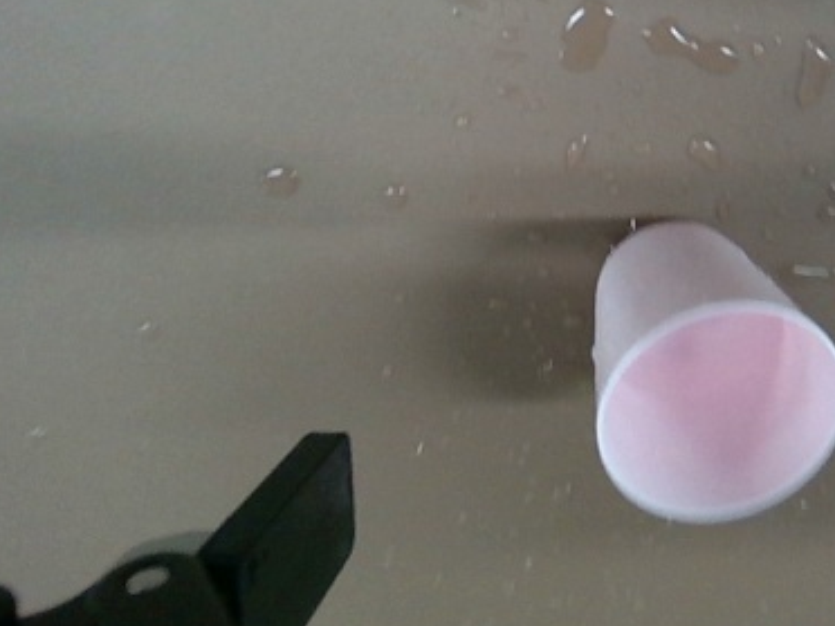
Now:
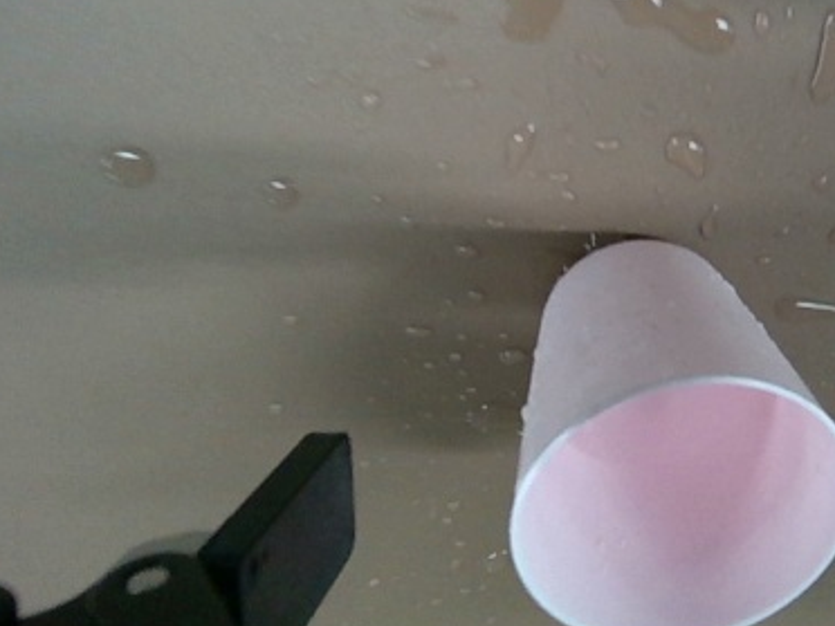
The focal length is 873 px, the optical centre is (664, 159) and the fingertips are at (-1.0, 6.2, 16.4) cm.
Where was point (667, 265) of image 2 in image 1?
[694, 238]
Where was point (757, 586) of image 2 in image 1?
[776, 470]
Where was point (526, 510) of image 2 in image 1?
[604, 422]
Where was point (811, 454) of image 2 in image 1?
[813, 372]
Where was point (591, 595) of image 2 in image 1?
[654, 483]
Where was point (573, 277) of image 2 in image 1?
[620, 253]
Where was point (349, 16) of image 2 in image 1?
[446, 59]
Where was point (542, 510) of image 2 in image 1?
[614, 419]
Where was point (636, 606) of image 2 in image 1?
[687, 489]
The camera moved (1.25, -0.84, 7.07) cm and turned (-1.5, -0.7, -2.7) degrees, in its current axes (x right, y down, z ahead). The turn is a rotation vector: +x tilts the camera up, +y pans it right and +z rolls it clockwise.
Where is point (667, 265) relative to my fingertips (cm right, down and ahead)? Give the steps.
Same point in image 1: (694, 238)
Lens distortion: small
Without the rotation = (694, 238) rotated by (1.5, 0.7, 2.7) degrees = (701, 217)
Shift in y = 217 - 265 = -48 px
Pixels from centre = 217 - 159 = 58 px
Depth = (focal length · move down - pixels from centre · move ahead) / shift = (873 · (-0.84) - 58 · 7.07) / (-48) = (-733.32 - 410.06) / (-48) = -1143.38 / (-48) = 23.8 cm
Right of the camera = (x - centre x) · depth / focal length = (667 - 664) · 23.8 / 873 = 0.1 cm
Down from the camera = (y - centre y) · depth / focal length = (265 - 159) · 23.8 / 873 = 2.9 cm
Offset = (right, down, depth) - fingertips = (0.1, 2.9, 23.8) - (-1.0, 6.2, 16.4) = (1.1, -3.3, 7.4) cm
If I closed now, would that point be between the fingertips? no
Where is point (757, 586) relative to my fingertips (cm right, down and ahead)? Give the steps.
Same point in image 1: (776, 470)
Lens distortion: small
Without the rotation = (776, 470) rotated by (1.5, 0.7, 2.7) degrees = (772, 450)
Shift in y = 450 - 586 = -136 px
Pixels from centre = 450 - 159 = 291 px
Depth = (focal length · move down - pixels from centre · move ahead) / shift = (873 · (-0.84) - 291 · 7.07) / (-136) = (-733.32 - 2057.37) / (-136) = -2790.69 / (-136) = 20.5 cm
Right of the camera = (x - centre x) · depth / focal length = (757 - 664) · 20.5 / 873 = 2.2 cm
Down from the camera = (y - centre y) · depth / focal length = (586 - 159) · 20.5 / 873 = 10.0 cm
Offset = (right, down, depth) - fingertips = (2.2, 10.0, 20.5) - (-1.0, 6.2, 16.4) = (3.2, 3.8, 4.1) cm
If I closed now, would that point be between the fingertips? no
